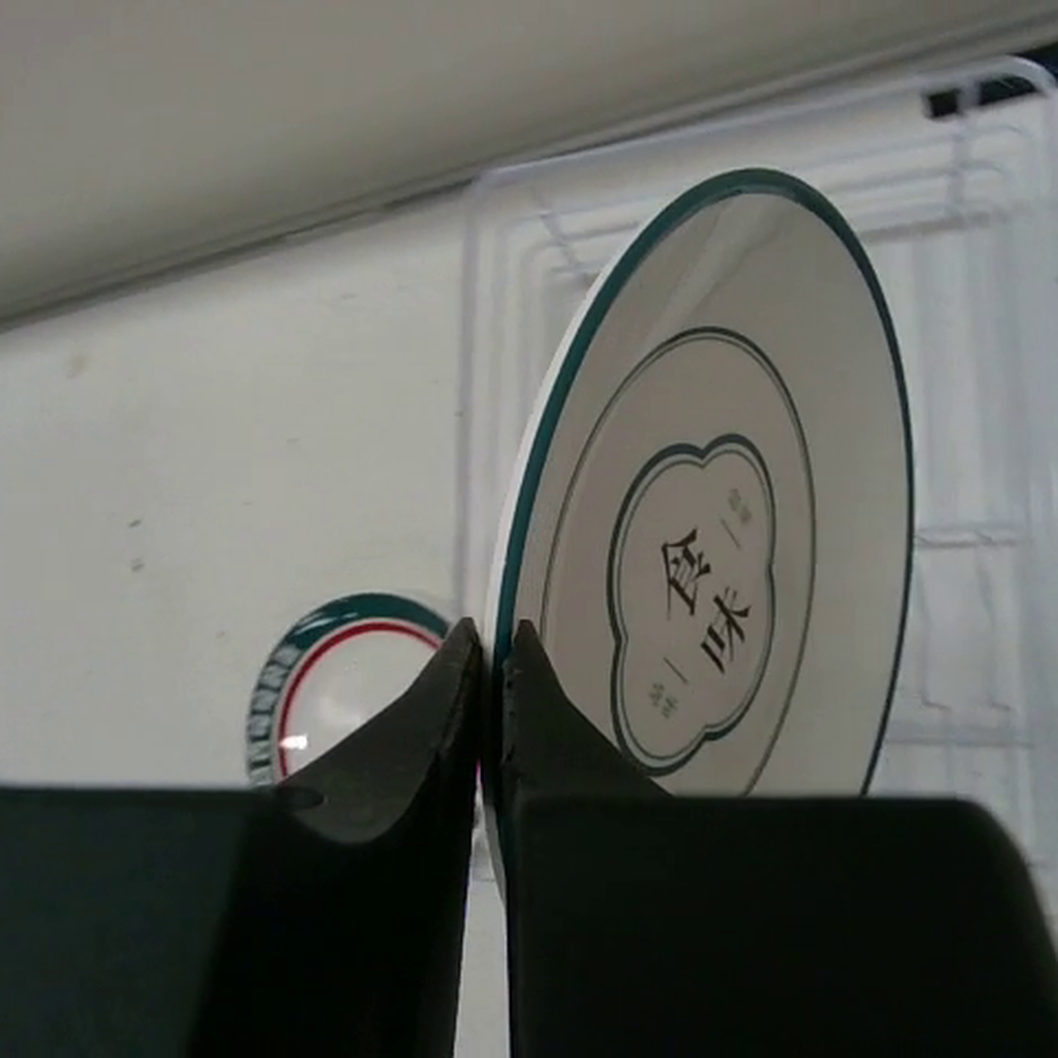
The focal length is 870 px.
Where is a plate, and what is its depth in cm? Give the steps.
Location: (353, 651)
Opposite edges: (247, 734), (422, 603)
Size in pixels = √((422 - 247)² + (734 - 603)²) = 219 px
Physical size ≈ 16.2 cm
Depth = focal length · physical size / size in pixels = 870 · 16.2 / 219 = 64.4 cm
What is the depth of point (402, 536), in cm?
62.6
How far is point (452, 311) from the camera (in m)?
0.64
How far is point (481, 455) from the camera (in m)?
0.61
